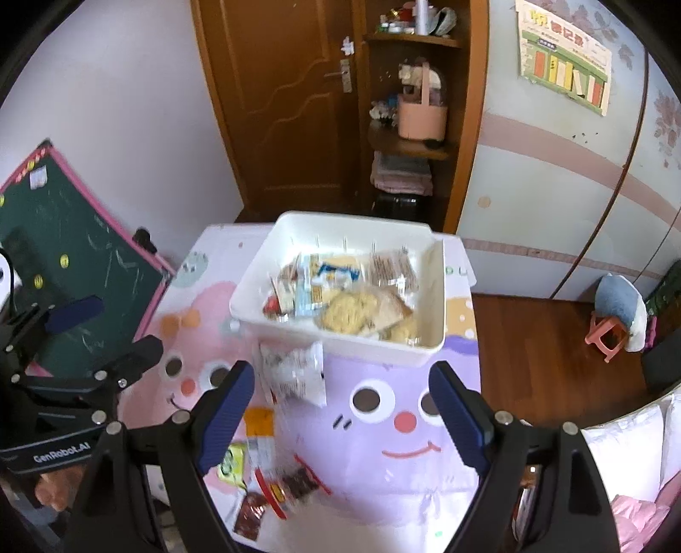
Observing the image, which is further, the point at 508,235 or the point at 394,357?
the point at 508,235

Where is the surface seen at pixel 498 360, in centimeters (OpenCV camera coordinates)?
(74.0, 31.8, 103.5)

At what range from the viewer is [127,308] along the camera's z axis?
58.7cm

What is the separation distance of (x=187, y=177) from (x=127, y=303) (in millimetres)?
857

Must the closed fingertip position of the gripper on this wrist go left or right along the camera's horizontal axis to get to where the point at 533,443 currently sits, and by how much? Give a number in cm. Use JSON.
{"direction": "right", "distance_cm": 6.2}

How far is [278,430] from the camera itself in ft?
1.116

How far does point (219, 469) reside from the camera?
11.23 inches

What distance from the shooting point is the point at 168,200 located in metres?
1.022

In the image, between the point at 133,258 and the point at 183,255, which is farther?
the point at 183,255

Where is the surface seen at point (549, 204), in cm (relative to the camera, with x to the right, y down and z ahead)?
(82.4, -35.0, 73.8)

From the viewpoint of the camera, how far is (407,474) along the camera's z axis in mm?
288

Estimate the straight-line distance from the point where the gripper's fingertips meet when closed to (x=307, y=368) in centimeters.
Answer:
23.2

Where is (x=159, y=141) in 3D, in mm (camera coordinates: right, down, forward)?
(-857, -716, 848)

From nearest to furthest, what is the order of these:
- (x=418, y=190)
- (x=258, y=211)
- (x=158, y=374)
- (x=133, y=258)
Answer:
(x=158, y=374) < (x=133, y=258) < (x=418, y=190) < (x=258, y=211)

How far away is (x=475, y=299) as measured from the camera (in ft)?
4.076

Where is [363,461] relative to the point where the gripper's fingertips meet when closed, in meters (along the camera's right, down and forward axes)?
(0.030, 0.197, 0.177)

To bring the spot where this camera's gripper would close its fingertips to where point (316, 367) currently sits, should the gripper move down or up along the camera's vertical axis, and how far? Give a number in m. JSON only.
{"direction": "down", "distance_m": 0.069}

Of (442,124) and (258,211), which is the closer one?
(442,124)

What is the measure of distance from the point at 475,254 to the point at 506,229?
0.632 feet

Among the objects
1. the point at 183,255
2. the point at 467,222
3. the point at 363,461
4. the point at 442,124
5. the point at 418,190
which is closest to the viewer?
the point at 363,461

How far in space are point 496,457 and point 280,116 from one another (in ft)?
5.324

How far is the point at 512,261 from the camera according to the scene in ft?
3.361

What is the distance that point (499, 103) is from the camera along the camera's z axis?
20.26 inches

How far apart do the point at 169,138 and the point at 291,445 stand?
4.512ft

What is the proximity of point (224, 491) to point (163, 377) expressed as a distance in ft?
0.804

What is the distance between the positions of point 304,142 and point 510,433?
1614 mm

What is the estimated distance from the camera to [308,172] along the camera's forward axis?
151.9 centimetres
